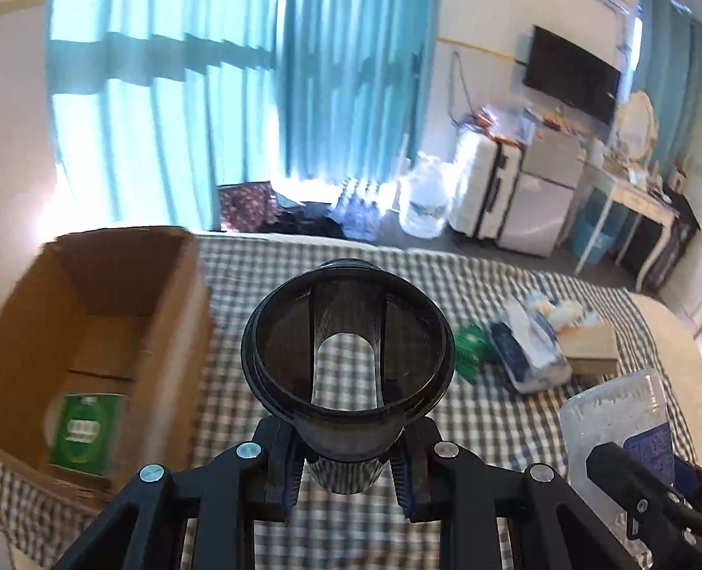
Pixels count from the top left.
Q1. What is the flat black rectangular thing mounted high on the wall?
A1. A television

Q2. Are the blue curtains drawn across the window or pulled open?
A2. The blue curtains are drawn across the window.

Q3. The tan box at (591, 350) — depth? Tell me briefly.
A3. The depth of the tan box at (591, 350) is 32.8 cm.

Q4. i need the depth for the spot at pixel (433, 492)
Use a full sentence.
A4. The camera is separated from the spot at pixel (433, 492) by 6.6 cm.

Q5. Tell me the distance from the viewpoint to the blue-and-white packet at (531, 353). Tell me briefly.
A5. The depth at the blue-and-white packet at (531, 353) is 32.3 cm.

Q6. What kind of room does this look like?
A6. A bedroom

